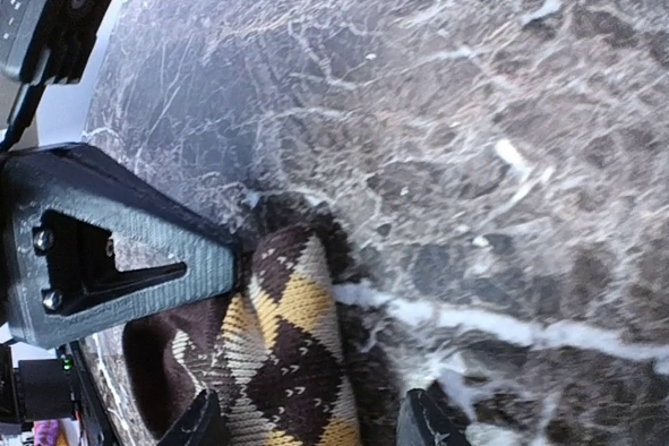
> Along the gripper frame's vertical axis, how far is the marble from where the gripper points, in cm? Round it. Say it as you would aloud.
seven centimetres up
> Along the approach direction, how far must the gripper still advance to reach the marble, in cm? Round it. Say it as you would aloud.
three centimetres
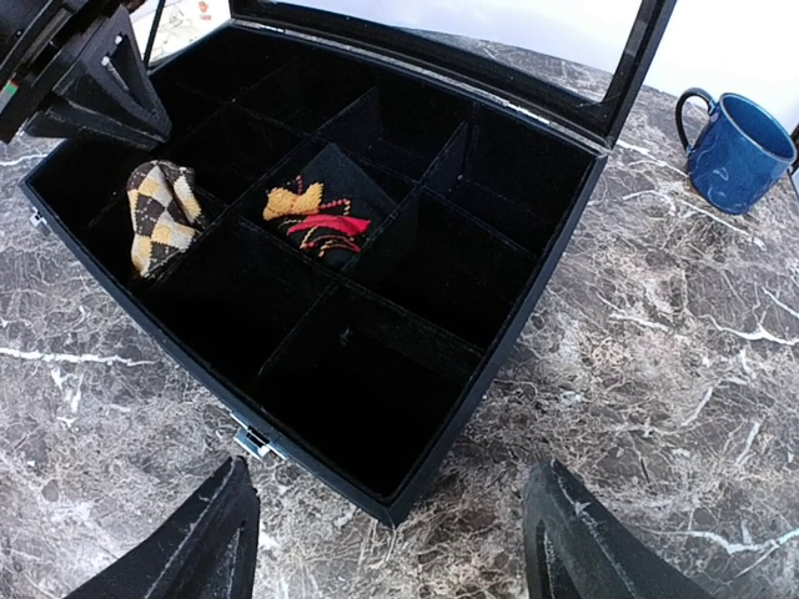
> Along the approach direction, how far must the gripper still advance to reach the black divided case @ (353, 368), in cm? Round it. Say it as you would aloud.
fourteen centimetres
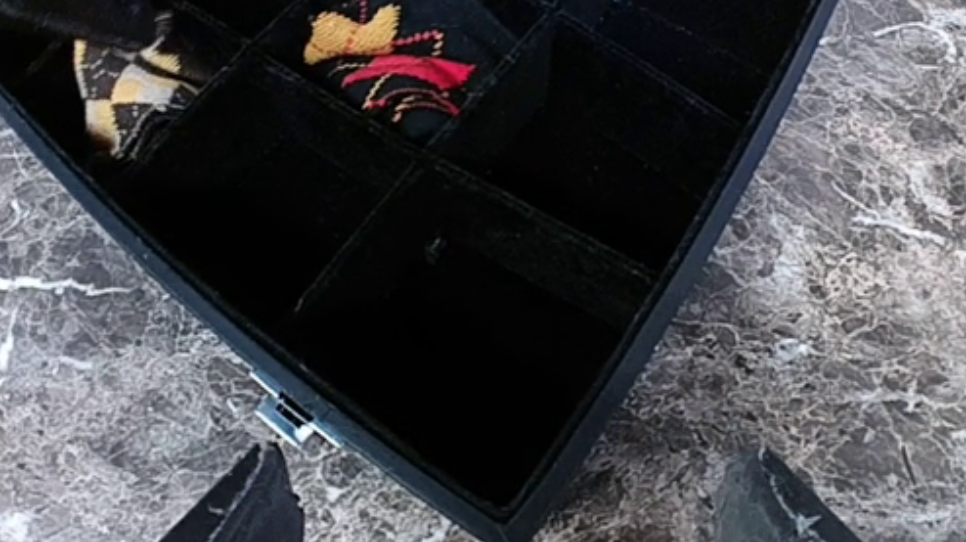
> Along the approach direction, how far must the gripper still advance to reach the marble, in cm? Round it. Say it as you would aloud.
thirteen centimetres
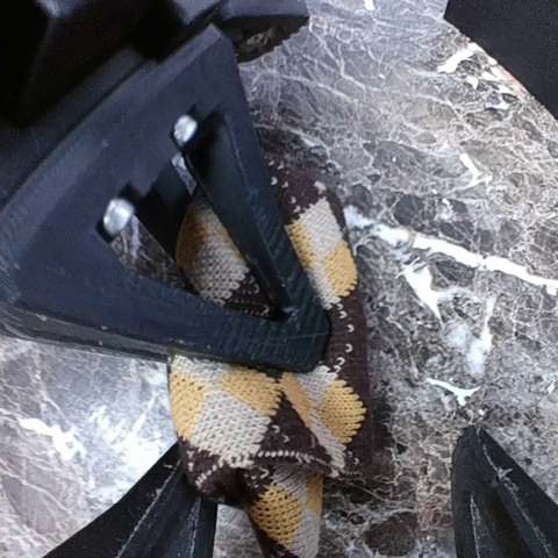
> Along the approach direction, how far must the gripper still advance to reach the marble @ (531, 316), in cm? Round it. Say it as you would aloud.
five centimetres
